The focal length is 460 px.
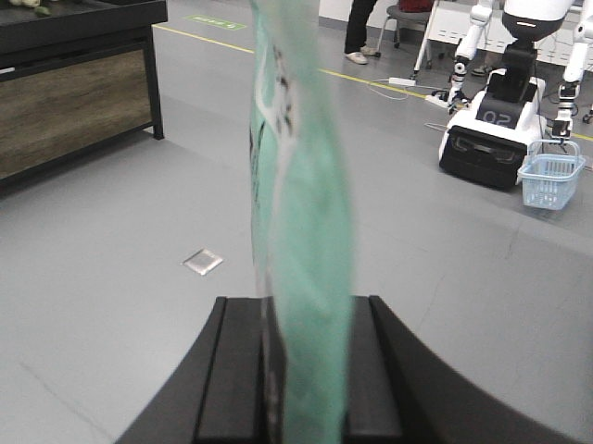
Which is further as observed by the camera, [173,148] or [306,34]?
[173,148]

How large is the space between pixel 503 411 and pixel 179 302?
1.587 m

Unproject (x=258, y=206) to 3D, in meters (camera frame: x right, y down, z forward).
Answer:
(-0.010, 0.000, 0.127)

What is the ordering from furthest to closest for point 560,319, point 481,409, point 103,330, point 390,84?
1. point 390,84
2. point 560,319
3. point 103,330
4. point 481,409

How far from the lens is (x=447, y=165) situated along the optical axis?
2485 mm

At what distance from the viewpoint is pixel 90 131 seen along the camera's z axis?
87.39 inches

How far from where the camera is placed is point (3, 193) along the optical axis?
203.9 centimetres

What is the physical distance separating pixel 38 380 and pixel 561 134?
227.4cm

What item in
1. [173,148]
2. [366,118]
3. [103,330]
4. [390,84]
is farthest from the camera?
[390,84]

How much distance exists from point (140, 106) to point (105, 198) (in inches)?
23.87

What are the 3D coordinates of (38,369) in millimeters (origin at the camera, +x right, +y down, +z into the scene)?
(-740, 464, 1320)

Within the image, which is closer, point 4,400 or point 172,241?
point 4,400

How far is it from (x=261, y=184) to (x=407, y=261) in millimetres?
1806

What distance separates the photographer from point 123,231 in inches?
74.05

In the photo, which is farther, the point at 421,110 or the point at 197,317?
the point at 421,110

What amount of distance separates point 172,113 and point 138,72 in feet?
2.044

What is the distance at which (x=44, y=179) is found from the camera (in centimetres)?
215.8

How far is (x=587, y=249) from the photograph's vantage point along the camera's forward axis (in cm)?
201.6

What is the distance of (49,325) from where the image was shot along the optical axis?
1456 mm

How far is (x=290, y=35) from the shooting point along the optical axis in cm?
8.1

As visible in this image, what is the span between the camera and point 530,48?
220.8 cm

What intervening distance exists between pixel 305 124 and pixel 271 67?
0.026 m

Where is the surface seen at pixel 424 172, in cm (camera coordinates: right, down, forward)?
(70.5, -19.6, 251.4)
